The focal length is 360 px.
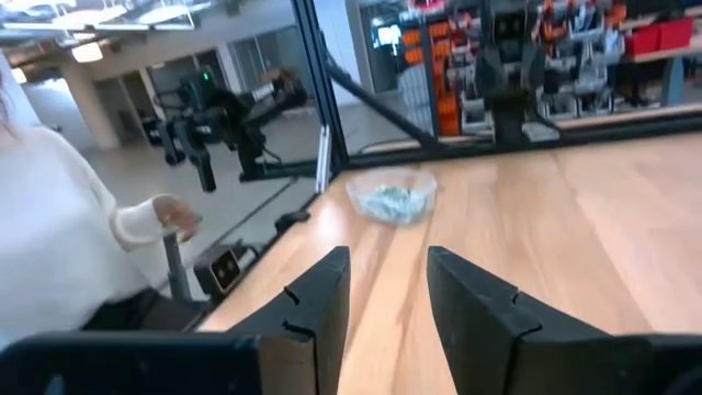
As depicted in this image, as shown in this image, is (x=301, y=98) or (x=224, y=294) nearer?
(x=224, y=294)

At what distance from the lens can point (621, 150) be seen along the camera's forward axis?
1.900 ft

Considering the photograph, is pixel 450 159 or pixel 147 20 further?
pixel 147 20

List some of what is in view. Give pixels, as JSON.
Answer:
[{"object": "white sleeve", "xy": [138, 223]}]

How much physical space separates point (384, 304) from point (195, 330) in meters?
0.207

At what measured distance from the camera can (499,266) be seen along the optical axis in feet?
1.232

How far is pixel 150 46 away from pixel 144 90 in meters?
0.545

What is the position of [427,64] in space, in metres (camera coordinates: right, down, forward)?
(0.520, -0.953, 2.482)

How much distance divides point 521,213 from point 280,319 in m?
0.467

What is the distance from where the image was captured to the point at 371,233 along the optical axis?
50.6 cm

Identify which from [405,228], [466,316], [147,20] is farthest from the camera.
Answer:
[147,20]

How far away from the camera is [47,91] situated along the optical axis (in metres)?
4.298

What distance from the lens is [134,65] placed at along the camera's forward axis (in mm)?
4387

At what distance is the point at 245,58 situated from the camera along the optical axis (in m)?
4.520

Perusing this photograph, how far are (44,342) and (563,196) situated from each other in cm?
54.7

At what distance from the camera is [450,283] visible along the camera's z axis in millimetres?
85

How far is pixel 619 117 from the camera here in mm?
684

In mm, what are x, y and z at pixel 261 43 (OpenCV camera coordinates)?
(-1159, -1991, 4486)
